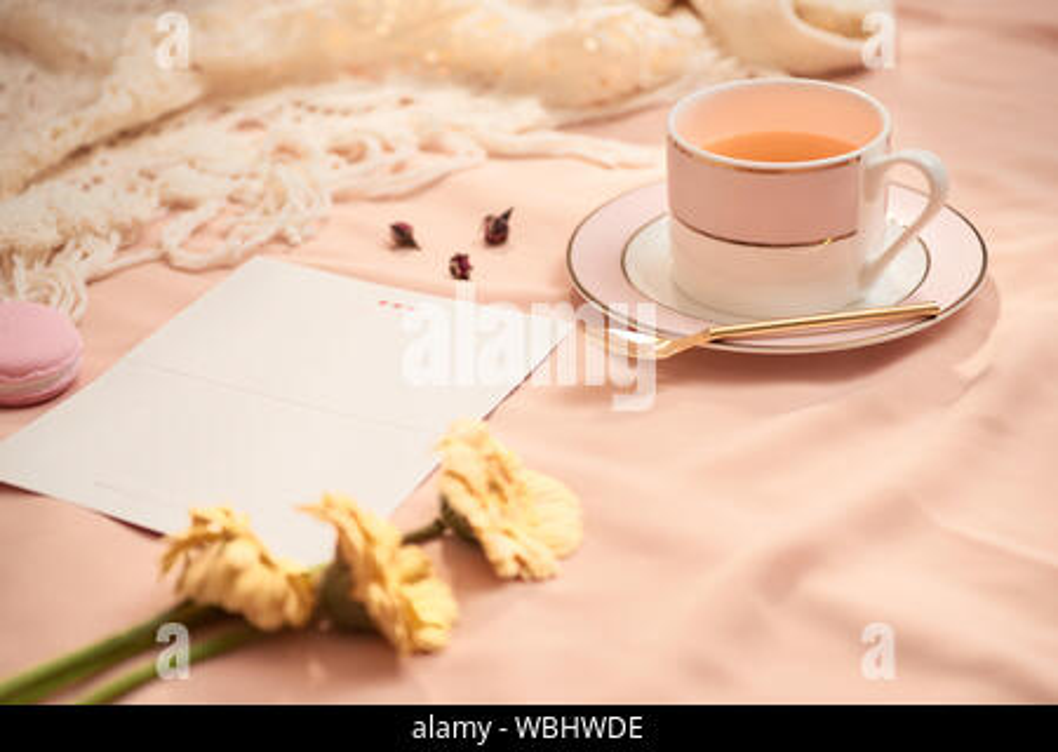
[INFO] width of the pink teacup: 8.3 centimetres
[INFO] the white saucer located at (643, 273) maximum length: 15.2 centimetres
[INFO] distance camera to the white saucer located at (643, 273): 67.9 centimetres
